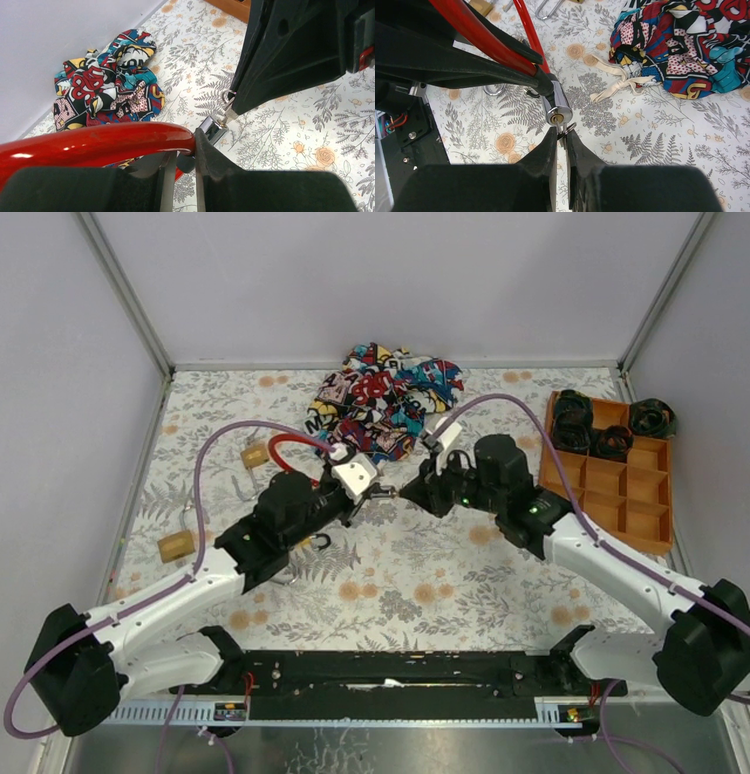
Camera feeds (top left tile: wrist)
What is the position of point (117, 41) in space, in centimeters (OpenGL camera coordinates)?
(-20.8, 19.7, -55.7)

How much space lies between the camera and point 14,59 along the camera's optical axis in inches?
17.38

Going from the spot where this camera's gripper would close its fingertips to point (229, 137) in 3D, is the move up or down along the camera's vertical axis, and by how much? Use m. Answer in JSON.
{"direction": "down", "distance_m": 0.038}

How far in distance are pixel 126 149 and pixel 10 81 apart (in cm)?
55.8

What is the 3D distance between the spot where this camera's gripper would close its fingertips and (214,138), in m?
0.036

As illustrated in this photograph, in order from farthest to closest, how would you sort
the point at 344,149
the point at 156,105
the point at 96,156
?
1. the point at 156,105
2. the point at 344,149
3. the point at 96,156

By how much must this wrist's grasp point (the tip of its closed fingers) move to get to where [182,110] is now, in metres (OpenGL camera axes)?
(-0.011, 0.014, -0.269)

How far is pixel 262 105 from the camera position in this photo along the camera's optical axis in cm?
37.6

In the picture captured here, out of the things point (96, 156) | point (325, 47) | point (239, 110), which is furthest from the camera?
point (239, 110)

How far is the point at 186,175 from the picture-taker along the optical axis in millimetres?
349

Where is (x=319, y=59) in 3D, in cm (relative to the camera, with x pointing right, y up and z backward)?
(8.5, 3.1, -12.1)

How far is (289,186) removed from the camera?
0.105 ft

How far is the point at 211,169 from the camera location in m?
0.074

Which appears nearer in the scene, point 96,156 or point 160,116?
point 96,156

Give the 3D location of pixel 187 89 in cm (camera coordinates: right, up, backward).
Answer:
(-0.3, 4.3, -44.2)

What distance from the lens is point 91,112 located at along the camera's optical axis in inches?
13.48

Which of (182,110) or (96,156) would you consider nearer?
(96,156)

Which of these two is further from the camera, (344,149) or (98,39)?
(98,39)

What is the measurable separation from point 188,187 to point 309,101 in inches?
10.87

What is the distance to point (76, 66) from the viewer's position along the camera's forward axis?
1.699 feet

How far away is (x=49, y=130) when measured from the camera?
0.490 m

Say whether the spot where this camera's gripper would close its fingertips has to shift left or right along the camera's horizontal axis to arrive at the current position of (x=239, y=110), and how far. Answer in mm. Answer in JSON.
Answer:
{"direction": "right", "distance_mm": 44}

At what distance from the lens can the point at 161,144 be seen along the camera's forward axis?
90mm

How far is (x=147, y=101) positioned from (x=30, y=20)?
33.3 cm

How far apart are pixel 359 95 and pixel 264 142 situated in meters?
0.190

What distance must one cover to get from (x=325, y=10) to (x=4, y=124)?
0.678 metres

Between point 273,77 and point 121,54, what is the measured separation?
15.81 inches
